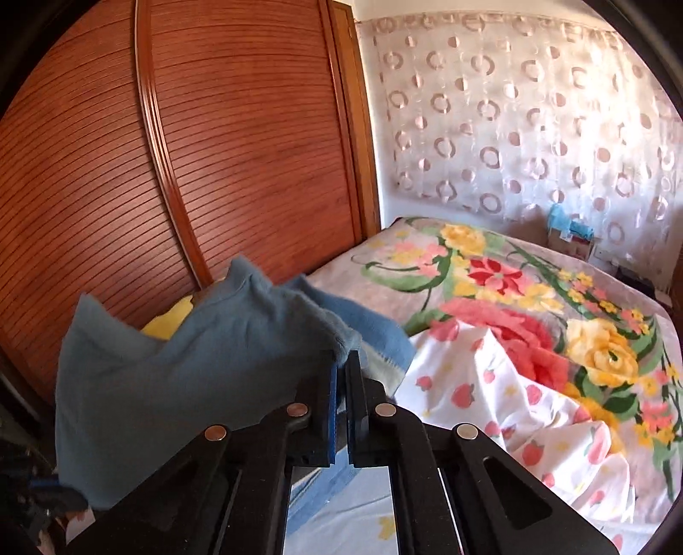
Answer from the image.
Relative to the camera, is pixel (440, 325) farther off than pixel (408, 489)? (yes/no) Yes.
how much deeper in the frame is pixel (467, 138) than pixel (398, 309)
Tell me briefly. Depth difference is 650 millimeters.
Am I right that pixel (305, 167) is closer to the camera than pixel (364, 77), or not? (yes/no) Yes.
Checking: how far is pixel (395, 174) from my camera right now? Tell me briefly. About 1865 millimeters.
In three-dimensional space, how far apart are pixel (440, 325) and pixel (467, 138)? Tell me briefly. Close to 1428 millimeters.
